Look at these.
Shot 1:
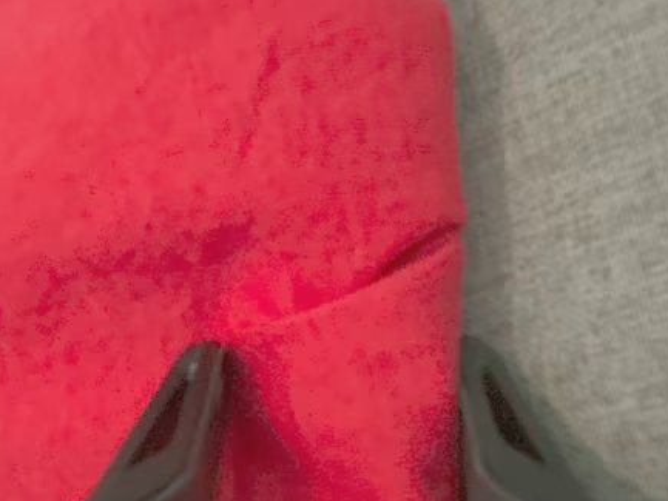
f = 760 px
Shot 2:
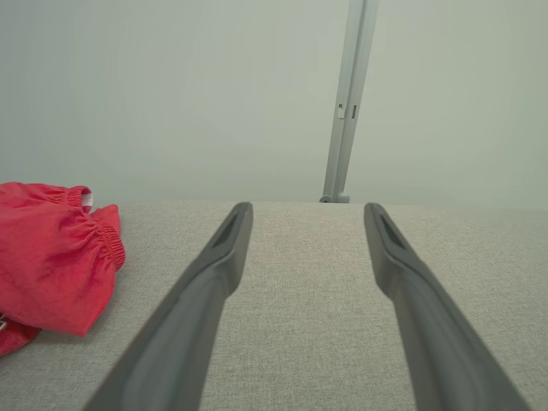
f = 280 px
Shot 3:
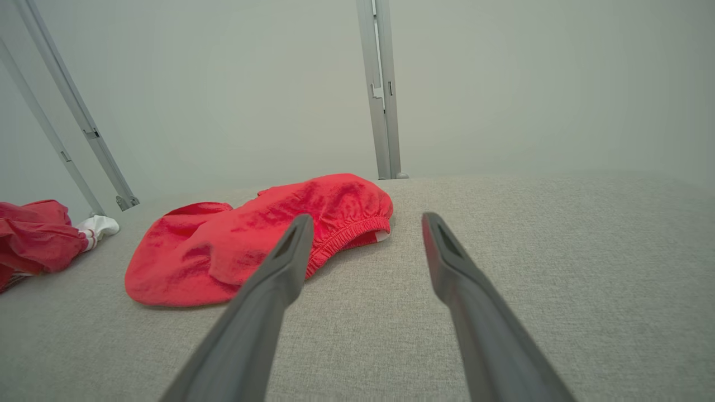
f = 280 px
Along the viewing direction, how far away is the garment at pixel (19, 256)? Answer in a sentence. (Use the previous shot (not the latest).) The camera is 217 mm from the garment at pixel (19, 256).
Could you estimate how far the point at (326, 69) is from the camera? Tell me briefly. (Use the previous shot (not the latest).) Estimated at 673 mm.
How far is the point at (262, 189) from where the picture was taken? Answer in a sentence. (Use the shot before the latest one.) It's about 808 mm away.
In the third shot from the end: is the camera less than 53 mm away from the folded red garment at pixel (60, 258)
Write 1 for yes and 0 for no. 0
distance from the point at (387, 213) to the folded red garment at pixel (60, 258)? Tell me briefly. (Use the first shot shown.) approx 49 mm
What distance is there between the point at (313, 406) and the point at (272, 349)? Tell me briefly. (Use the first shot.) approx 10 mm
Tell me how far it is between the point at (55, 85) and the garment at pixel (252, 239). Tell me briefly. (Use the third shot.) Roughly 1122 mm.
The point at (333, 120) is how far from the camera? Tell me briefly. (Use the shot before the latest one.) About 731 mm from the camera.
